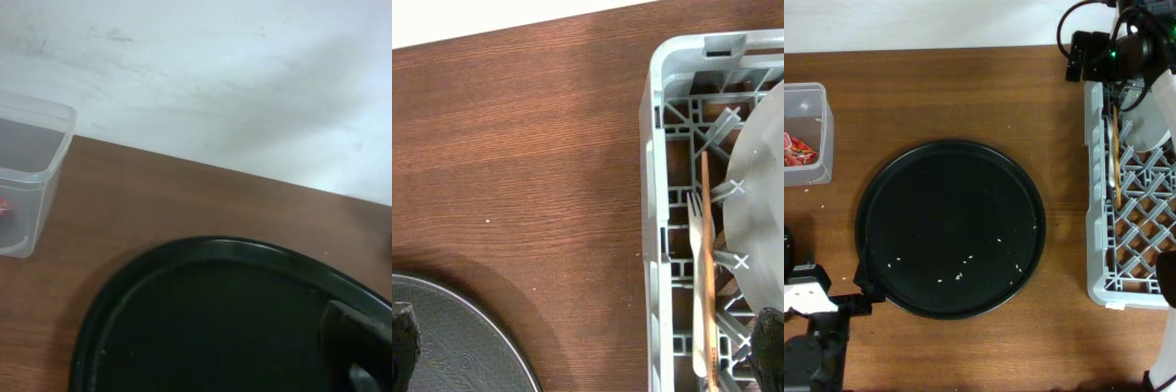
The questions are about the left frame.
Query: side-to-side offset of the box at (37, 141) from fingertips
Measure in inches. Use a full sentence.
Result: Compared with the fingertips, the box at (37, 141) sits off to the side by 5.6in to the left.
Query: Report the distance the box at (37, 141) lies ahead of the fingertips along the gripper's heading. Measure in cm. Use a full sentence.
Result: The fingertips would draw level with the box at (37, 141) after a forward move of 35.7cm.
